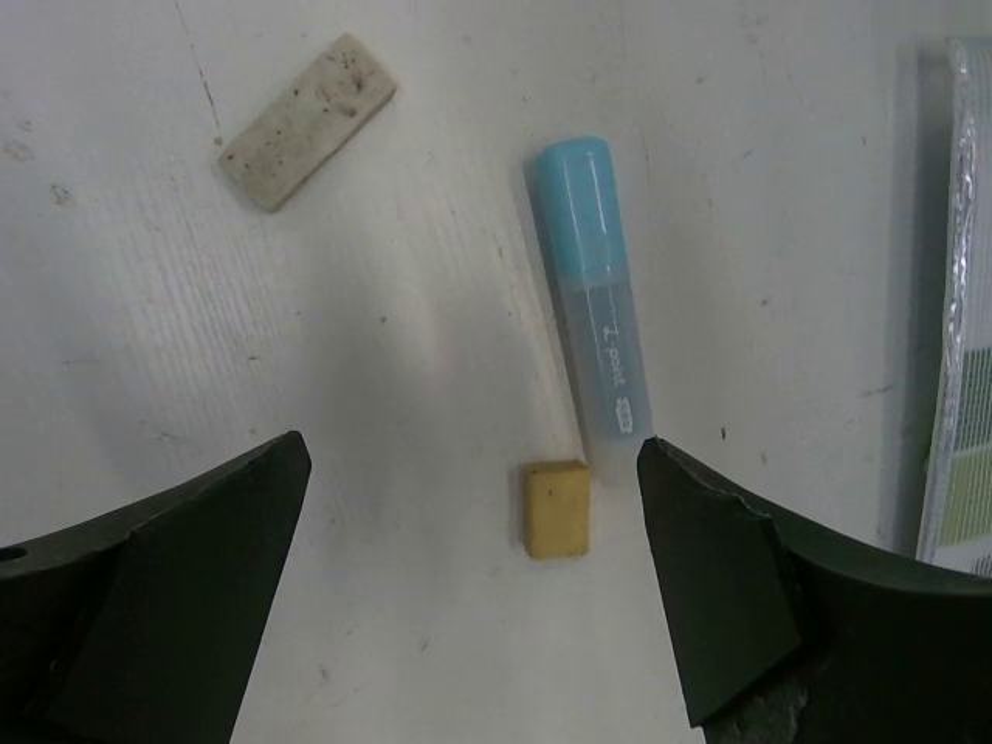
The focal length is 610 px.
<question>After trading the spots of the beige eraser near (306, 123) and the blue marker near (592, 303), which way would the blue marker near (592, 303) have moved in the picture, right or left?
[1] right [2] left</question>
<answer>2</answer>
<question>If the beige eraser near (306, 123) and the blue marker near (592, 303) swapped places, on which side of the beige eraser near (306, 123) would the blue marker near (592, 303) then be in the image, left or right?
[1] left [2] right</question>
<answer>1</answer>
<question>In standard image coordinates, where y grows downward, which of the small yellow block near (557, 506) or the beige eraser near (306, 123) has the larger y value?
[1] the beige eraser [2] the small yellow block</question>
<answer>2</answer>
<question>When a scanner sweeps this picture from top to bottom, does it reach the beige eraser near (306, 123) later than the blue marker near (592, 303)?
[1] yes [2] no</question>
<answer>2</answer>
